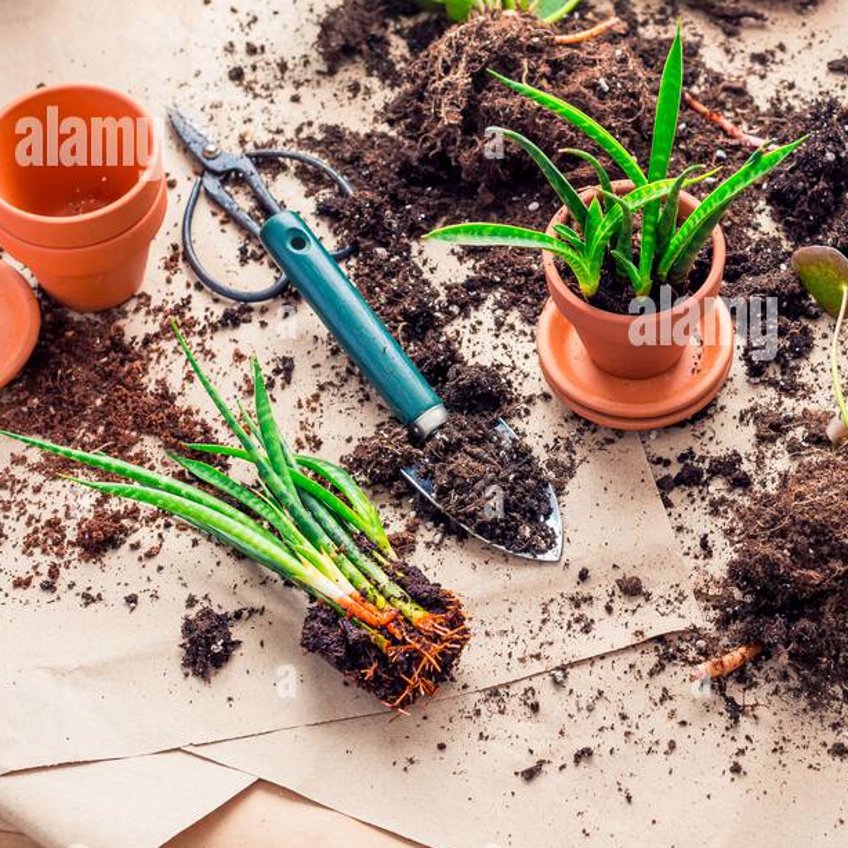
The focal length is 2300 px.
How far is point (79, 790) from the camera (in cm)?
95.6
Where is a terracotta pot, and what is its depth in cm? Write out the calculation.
Position in the image: (637, 330)
Edges: (572, 329), (720, 290)
Size in pixels = √((720 − 572)² + (329 − 290)²) = 153 px
Physical size ≈ 6.6 cm
Depth = focal length × physical size / size in pixels = 2300 × 6.6 / 153 = 99.2 cm
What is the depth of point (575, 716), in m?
0.986
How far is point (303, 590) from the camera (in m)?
1.006
